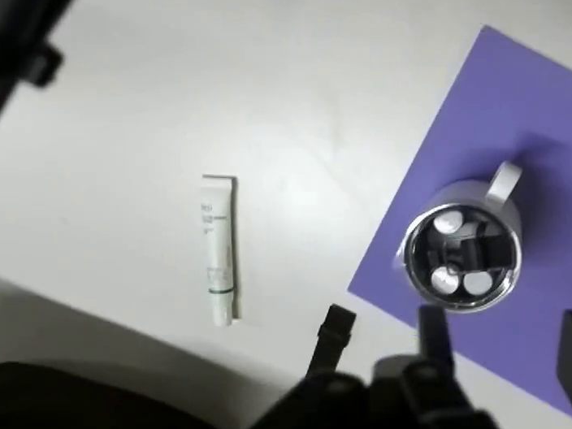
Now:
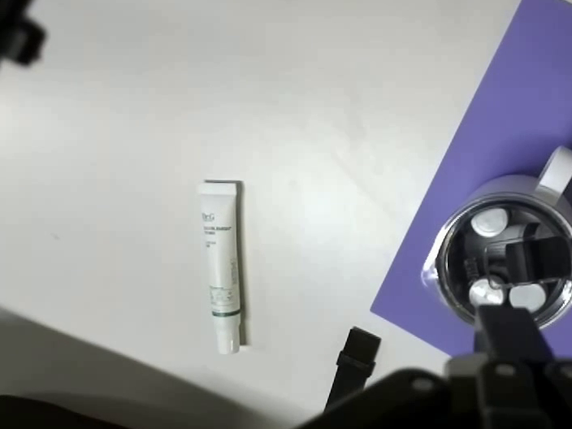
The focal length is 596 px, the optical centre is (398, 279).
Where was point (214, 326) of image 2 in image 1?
[211, 302]
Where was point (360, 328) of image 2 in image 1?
[338, 305]
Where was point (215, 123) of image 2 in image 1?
[214, 125]
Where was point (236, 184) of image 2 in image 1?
[232, 179]
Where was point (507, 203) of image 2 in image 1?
[462, 207]
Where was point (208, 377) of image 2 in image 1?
[203, 346]
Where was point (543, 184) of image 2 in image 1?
[491, 192]
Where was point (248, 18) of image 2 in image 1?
[244, 36]
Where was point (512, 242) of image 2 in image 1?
[466, 238]
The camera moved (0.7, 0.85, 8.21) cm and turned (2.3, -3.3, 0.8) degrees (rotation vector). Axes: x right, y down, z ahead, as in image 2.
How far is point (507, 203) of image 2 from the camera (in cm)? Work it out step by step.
Match in image 1: (462, 207)
Lens distortion: small
Without the rotation = (462, 207) rotated by (-2.3, 3.3, -0.8) degrees = (496, 230)
Shift in y = 230 - 203 = 27 px
Pixels from centre = 230 - 279 = -49 px
Depth = (focal length * move down - pixels from centre * move ahead) / shift = (596 * 0.85 - (-49) * 8.21) / 27 = (506.6 - (-402.29)) / 27 = 908.89 / 27 = 33.7 cm
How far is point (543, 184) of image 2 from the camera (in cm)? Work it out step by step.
Match in image 1: (491, 192)
Lens distortion: small
Without the rotation = (491, 192) rotated by (-2.3, 3.3, -0.8) degrees = (525, 214)
Shift in y = 214 - 184 = 30 px
Pixels from centre = 214 - 279 = -65 px
Depth = (focal length * move down - pixels from centre * move ahead) / shift = (596 * 0.85 - (-65) * 8.21) / 30 = (506.6 - (-533.65)) / 30 = 1040.25 / 30 = 34.7 cm
